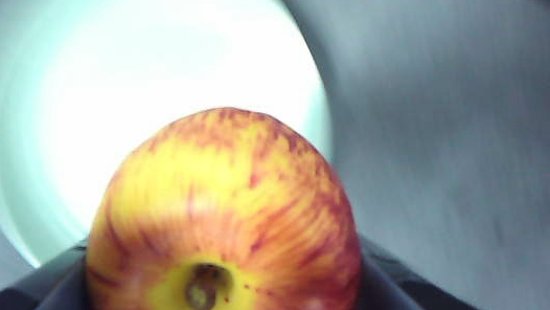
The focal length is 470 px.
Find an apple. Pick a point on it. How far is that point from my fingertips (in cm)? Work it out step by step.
Where the fingertips would meet: pixel (223, 244), depth ~ 13.4 cm
Apple: pixel (223, 257), depth ~ 10.8 cm
Ahead = object depth - fingertip depth = 10.8 - 13.4 = -2.6 cm
Right of the fingertips ~ 0.0 cm
Down from the fingertips ~ -0.2 cm
Total distance = sqrt(ahead**2 + right**2 + down**2) = sqrt((-2.6)**2 + 0.0**2 + (-0.2)**2) = 2.6 cm
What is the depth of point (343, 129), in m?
0.276
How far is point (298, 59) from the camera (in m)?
0.257
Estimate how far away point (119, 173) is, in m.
0.124
